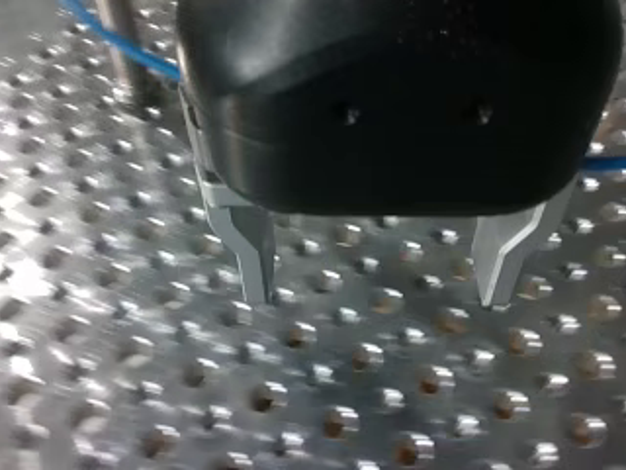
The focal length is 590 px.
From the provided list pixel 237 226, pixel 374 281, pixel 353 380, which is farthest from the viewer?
pixel 374 281

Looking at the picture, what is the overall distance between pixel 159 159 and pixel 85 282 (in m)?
0.055

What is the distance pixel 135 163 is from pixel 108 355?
0.076 metres

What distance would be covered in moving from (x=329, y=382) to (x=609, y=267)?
0.314ft

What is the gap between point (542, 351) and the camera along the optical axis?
0.164m

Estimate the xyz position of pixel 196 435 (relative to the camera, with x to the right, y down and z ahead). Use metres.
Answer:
(-0.029, 0.051, 0.151)

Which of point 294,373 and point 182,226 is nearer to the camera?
point 294,373

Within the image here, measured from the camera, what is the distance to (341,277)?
182 millimetres

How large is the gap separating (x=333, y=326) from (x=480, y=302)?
44 millimetres

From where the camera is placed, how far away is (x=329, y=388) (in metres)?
0.158

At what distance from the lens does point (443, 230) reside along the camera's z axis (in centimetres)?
19.3

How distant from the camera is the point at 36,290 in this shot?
18.1 centimetres

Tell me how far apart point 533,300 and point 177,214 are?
11.6 centimetres

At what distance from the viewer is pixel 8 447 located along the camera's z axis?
15.0 cm

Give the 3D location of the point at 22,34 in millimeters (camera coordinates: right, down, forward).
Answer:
(-126, -87, 267)

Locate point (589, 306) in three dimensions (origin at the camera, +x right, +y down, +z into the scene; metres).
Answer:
(0.082, 0.021, 0.173)

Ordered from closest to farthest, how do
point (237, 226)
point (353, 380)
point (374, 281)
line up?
point (237, 226)
point (353, 380)
point (374, 281)

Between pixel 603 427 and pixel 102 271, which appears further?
pixel 102 271

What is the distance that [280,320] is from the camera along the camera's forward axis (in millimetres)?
172

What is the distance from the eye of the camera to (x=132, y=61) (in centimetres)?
22.3

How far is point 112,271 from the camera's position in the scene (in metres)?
0.185

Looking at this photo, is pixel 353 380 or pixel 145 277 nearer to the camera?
pixel 353 380

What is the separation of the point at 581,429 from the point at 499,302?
3.8 centimetres
